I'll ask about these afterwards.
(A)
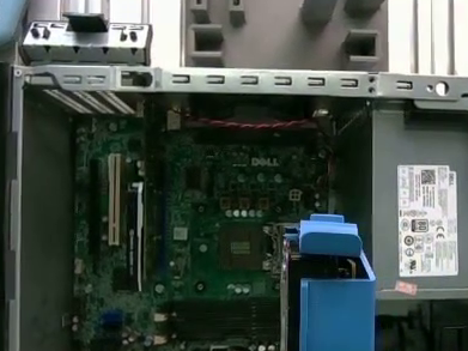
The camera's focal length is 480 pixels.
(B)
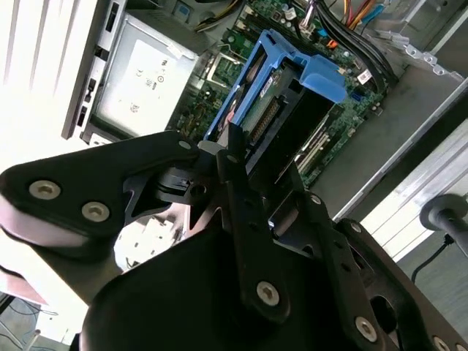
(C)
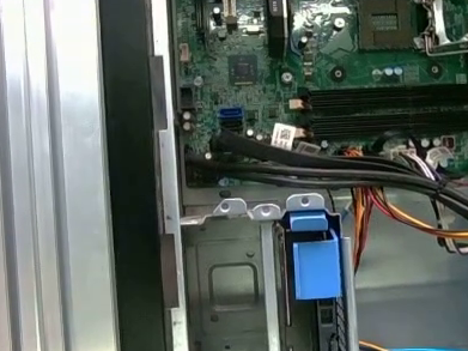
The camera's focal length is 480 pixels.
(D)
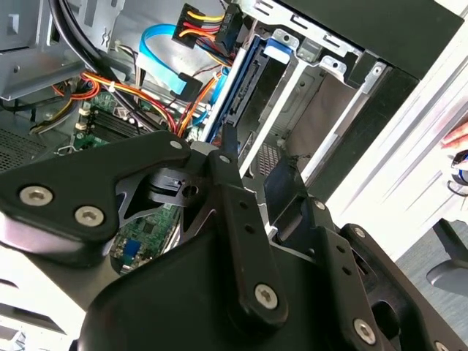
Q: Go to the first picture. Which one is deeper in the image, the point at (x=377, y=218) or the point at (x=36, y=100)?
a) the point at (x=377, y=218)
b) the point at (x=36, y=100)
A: b)
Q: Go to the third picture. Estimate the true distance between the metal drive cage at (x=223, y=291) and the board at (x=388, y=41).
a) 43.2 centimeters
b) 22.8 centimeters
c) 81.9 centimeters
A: b)
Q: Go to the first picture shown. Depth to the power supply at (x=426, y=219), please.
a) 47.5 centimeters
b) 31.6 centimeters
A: b)
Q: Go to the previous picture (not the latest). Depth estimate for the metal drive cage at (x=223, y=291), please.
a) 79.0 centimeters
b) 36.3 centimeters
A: b)
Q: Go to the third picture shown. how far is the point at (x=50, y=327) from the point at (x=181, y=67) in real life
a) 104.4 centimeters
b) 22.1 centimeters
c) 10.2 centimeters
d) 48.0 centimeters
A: b)
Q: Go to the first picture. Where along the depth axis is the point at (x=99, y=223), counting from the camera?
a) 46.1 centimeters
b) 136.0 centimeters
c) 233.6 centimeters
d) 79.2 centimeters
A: a)
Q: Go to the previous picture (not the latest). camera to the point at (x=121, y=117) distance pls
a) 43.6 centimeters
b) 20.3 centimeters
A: b)
